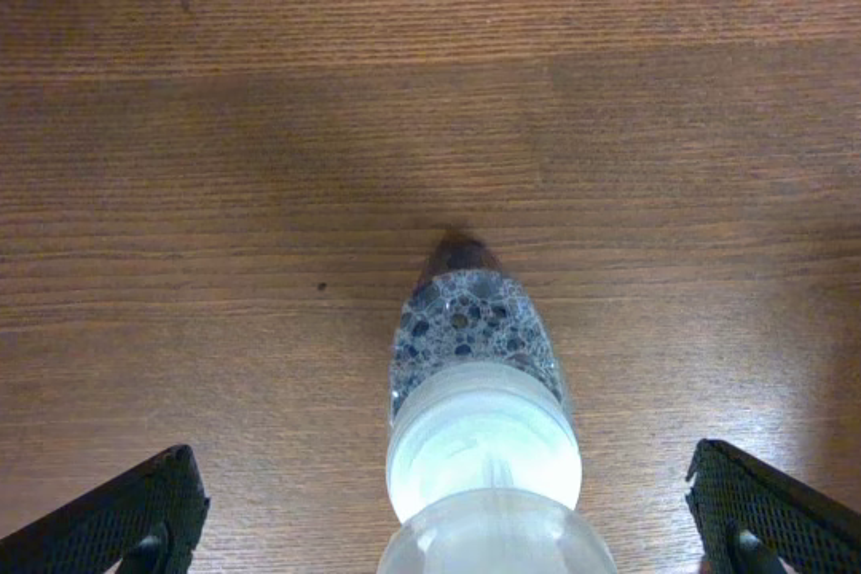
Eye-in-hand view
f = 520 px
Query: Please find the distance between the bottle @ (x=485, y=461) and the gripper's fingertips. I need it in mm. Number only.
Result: 7
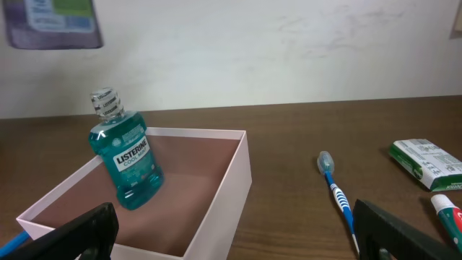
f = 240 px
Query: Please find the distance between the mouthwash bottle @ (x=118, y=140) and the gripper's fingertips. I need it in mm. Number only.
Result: 248
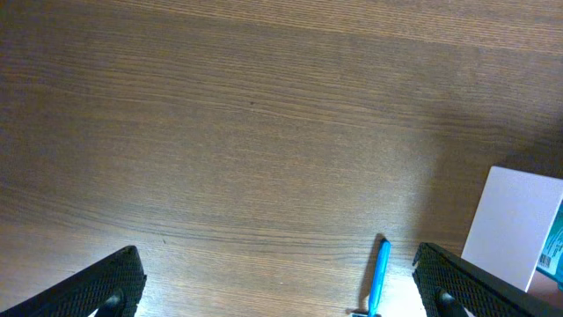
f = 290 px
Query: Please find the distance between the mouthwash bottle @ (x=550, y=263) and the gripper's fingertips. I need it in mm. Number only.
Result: 298
